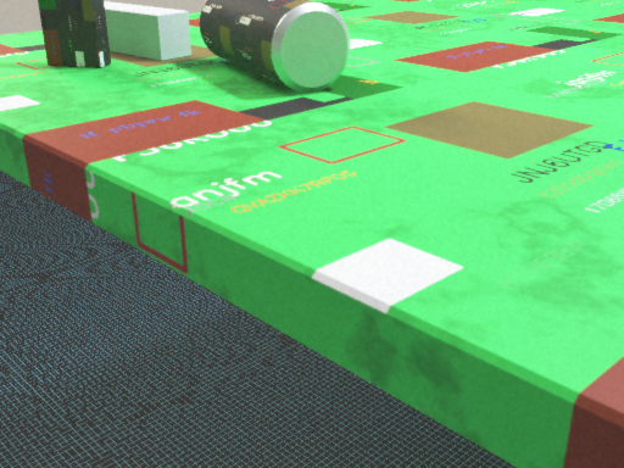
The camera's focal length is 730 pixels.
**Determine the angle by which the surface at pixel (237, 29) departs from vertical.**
approx. 13°

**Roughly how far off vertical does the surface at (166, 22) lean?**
approx. 0°

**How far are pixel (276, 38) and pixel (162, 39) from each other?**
approx. 0.152 m

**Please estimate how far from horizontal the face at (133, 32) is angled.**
approx. 90°

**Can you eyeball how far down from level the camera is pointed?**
approx. 24°

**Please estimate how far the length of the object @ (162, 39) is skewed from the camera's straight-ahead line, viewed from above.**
approx. 49°

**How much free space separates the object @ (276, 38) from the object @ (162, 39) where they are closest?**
approx. 0.026 m

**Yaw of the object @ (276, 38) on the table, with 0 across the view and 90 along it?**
approx. 63°

